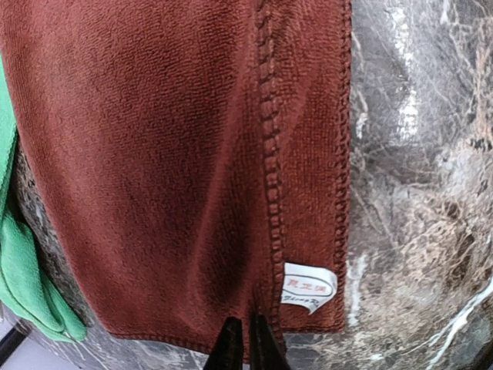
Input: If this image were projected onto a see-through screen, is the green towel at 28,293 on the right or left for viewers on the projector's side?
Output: left
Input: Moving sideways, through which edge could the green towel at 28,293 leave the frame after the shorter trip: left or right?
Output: left
